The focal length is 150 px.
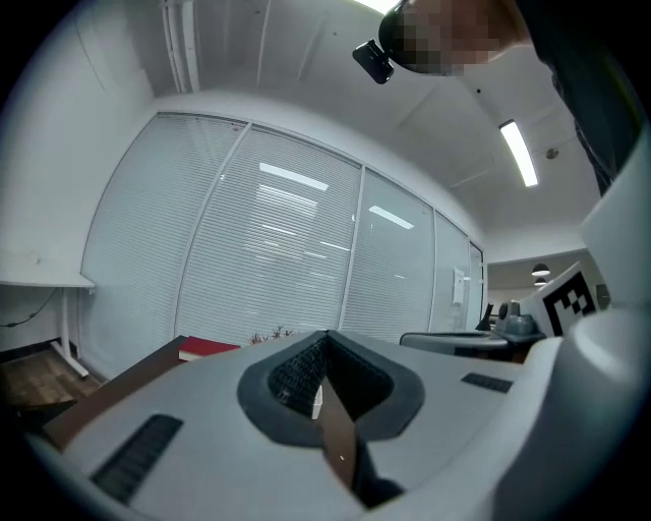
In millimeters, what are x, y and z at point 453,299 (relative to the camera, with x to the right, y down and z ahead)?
(1577, 501, 1567)

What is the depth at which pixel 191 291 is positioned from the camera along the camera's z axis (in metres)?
0.714

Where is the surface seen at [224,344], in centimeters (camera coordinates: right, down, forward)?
(-51.0, 42.4, 62.6)

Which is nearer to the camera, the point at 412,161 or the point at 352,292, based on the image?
the point at 352,292

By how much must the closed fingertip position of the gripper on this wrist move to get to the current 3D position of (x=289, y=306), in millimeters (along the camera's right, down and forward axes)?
(-240, 241, 808)

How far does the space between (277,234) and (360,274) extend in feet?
2.119

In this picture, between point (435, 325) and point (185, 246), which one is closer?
point (185, 246)

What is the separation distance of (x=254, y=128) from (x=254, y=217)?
78.2cm

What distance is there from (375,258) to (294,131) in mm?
1230

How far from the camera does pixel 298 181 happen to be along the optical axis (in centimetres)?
102.6

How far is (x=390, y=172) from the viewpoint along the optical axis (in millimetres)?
1379

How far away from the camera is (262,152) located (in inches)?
37.33

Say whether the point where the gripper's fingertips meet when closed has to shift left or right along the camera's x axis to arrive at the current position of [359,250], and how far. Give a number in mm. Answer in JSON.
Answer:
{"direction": "right", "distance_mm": 238}

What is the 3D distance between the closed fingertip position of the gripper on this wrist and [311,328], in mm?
935

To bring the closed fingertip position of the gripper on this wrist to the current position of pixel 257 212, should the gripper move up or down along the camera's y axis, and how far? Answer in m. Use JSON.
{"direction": "up", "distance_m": 0.356}

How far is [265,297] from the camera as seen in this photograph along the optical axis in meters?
0.874

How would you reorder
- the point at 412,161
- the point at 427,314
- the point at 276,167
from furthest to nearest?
1. the point at 412,161
2. the point at 427,314
3. the point at 276,167

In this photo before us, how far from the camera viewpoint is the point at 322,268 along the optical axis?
3.362 feet

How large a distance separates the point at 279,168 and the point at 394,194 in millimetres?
1058

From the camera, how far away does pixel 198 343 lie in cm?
54.5

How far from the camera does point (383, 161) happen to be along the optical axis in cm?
137.1

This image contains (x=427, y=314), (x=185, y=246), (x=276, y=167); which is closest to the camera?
(x=185, y=246)

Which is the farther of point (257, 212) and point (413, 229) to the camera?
point (413, 229)

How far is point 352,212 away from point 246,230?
0.773m

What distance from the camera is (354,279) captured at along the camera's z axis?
1089 mm

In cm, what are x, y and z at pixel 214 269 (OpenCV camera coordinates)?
(-65.7, 5.6, 78.0)

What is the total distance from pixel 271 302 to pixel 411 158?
2.193 meters
